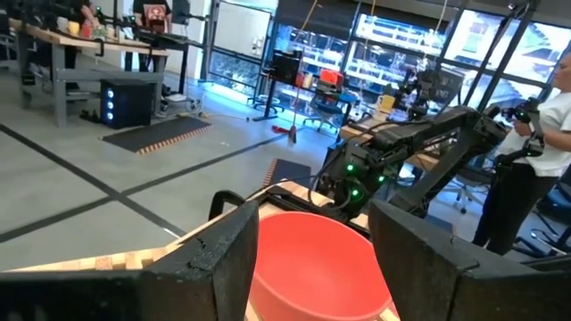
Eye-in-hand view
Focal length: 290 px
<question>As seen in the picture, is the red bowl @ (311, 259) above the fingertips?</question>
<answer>No.</answer>
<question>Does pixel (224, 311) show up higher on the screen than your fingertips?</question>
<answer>No.</answer>
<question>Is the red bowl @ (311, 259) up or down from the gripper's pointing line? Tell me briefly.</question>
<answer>It's down.</answer>
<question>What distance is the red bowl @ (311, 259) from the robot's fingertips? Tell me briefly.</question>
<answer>Something like 0.268 metres.</answer>
